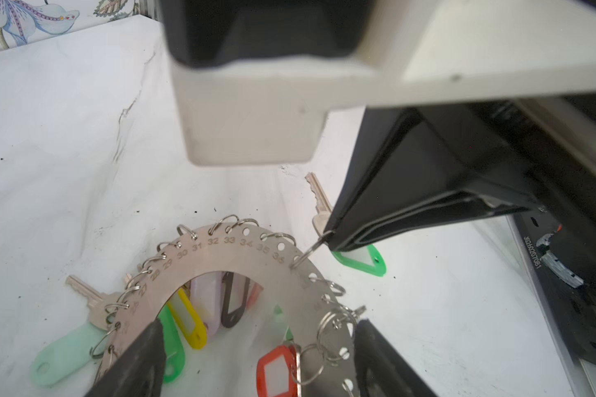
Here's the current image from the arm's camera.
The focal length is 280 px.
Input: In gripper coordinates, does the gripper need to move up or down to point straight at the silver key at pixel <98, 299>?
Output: Down.
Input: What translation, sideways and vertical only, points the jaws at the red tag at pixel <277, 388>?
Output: Right by 9 mm / down by 57 mm.
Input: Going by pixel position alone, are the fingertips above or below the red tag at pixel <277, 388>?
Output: Above.
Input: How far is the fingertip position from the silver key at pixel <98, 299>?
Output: About 153 mm.
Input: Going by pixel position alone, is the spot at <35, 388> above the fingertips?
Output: No.
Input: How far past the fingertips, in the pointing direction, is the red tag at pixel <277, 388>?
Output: About 16 mm.
